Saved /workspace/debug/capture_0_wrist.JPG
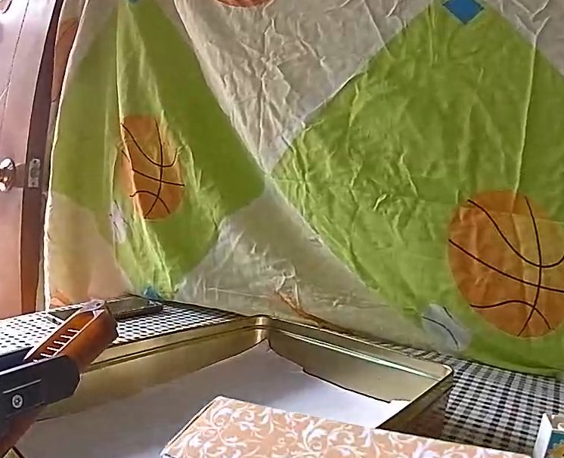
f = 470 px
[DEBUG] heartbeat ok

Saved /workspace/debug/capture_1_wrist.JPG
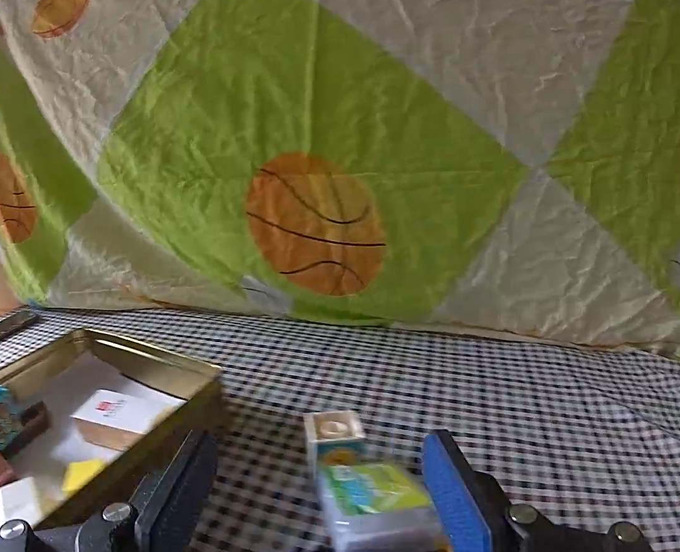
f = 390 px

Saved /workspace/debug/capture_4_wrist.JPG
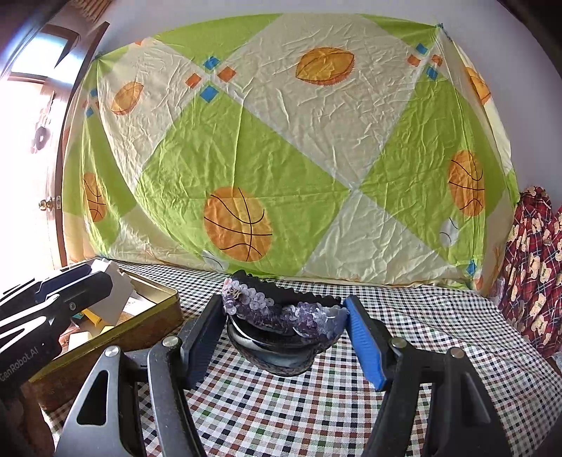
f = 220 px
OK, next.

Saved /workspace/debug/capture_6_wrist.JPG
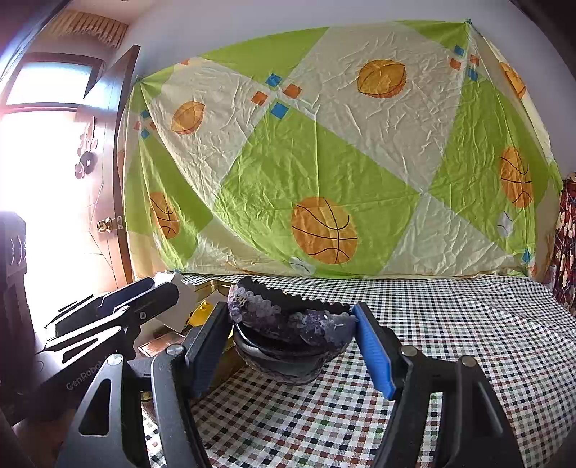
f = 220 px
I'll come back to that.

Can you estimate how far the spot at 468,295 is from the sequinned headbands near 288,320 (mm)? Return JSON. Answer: {"estimate_mm": 446}
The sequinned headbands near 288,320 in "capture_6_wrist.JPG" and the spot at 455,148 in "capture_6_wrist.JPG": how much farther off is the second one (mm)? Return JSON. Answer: {"estimate_mm": 266}
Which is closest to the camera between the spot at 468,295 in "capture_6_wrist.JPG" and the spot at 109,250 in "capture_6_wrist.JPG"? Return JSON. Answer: {"estimate": "spot at 468,295 in \"capture_6_wrist.JPG\""}
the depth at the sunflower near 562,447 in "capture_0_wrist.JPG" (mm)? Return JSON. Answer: {"estimate_mm": 234}
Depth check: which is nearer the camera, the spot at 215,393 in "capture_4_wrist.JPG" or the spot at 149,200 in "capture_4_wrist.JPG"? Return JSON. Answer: {"estimate": "spot at 215,393 in \"capture_4_wrist.JPG\""}
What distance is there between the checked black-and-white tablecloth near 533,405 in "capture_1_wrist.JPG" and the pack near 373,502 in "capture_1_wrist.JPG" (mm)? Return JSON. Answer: {"estimate_mm": 228}
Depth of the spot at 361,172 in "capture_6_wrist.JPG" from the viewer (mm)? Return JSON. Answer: {"estimate_mm": 454}
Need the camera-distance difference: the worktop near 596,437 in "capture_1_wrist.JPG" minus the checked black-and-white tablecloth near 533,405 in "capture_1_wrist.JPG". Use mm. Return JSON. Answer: {"estimate_mm": -52}
